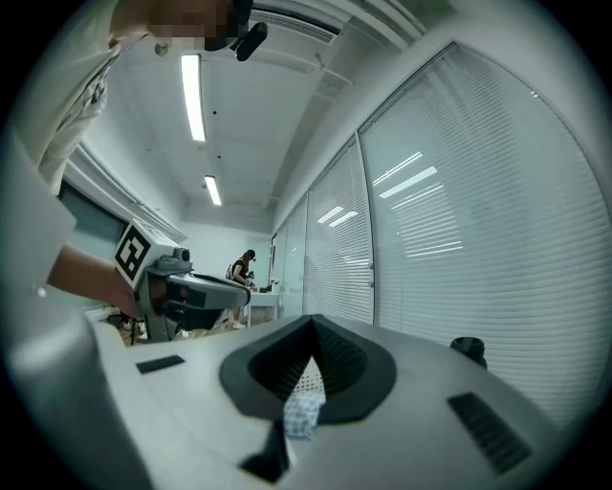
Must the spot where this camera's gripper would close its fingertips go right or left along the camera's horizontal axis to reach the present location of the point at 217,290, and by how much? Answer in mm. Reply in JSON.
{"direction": "left", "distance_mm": 106}

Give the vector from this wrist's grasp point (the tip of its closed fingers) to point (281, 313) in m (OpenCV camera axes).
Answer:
(-0.552, 1.310, 2.480)

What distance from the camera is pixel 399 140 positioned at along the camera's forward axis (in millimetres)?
704

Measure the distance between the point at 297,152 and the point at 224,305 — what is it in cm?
310.5

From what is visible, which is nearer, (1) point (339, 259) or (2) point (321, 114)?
(1) point (339, 259)

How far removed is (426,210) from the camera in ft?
1.85

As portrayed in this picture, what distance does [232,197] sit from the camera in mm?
4157

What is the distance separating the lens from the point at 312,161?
2.04 metres

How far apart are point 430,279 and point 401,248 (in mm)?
222

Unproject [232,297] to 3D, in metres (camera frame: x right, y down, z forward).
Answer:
(-0.098, 0.069, 0.163)

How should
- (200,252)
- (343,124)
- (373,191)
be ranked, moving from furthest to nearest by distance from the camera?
(200,252) > (343,124) > (373,191)

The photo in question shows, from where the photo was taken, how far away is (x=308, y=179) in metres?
2.08

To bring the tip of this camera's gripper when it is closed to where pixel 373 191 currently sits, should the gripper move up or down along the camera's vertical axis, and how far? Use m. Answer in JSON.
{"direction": "up", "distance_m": 0.400}

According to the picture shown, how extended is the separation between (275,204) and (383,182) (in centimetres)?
422.3

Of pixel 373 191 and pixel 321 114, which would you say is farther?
pixel 321 114

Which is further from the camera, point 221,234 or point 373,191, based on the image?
point 221,234

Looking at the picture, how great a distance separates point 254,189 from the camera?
147.50 inches

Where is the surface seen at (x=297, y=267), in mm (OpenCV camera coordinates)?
(-185, 361, 2069)

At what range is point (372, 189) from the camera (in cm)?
91.7

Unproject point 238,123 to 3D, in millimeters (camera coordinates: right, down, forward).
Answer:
(-1185, -1955, 1829)

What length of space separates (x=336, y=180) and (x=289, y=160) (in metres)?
1.97

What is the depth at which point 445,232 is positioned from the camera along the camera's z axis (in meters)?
0.47

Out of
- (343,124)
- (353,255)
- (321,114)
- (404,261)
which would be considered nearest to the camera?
(404,261)

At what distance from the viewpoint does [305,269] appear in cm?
180.5

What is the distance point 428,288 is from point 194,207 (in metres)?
5.66

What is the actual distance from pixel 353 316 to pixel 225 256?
4289 millimetres

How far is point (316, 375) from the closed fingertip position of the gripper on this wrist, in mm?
422
